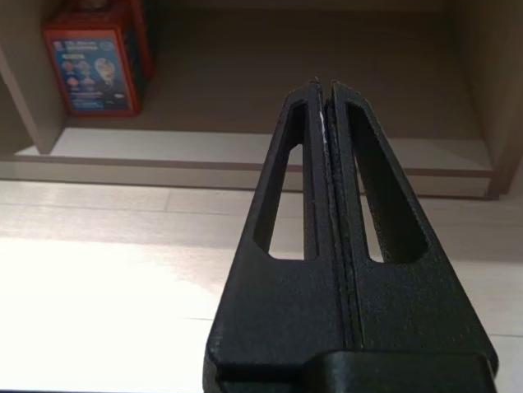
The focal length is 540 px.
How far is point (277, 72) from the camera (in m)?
1.10
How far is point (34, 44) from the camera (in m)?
0.88
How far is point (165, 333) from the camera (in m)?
0.78
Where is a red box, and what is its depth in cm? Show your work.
Pixel: (90, 37)
Edge pixels: (84, 12), (108, 115)
Span in pixels = √((108 - 84)² + (115 - 12)²) = 106 px
True span ≈ 19.5 cm
Depth = focal length × true span / span in pixels = 540 × 19.5 / 106 = 99.3 cm
